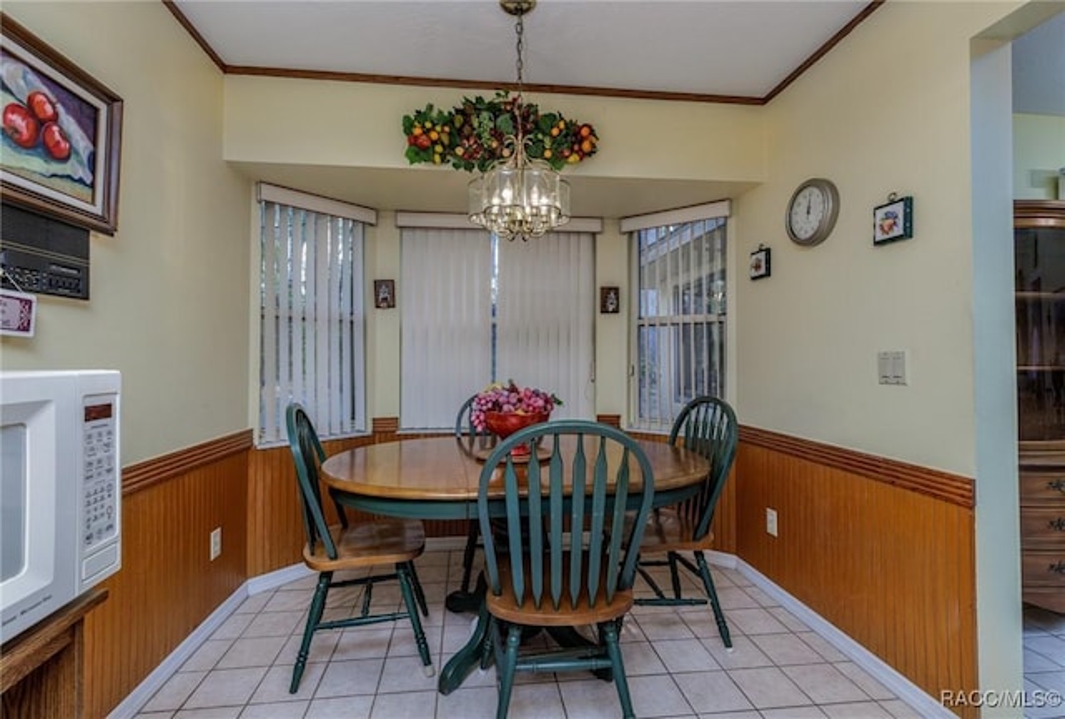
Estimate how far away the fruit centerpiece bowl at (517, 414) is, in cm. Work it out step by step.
Edges: (470, 409), (529, 448)
Actual span: about 28.2 cm
Span in pixels = sqrt((529 - 470)^2 + (448 - 409)^2) = 71 px
Focal length: about 510 px
Depth = focal length * actual span / span in pixels = 510 * 28.2 / 71 = 202.6 cm
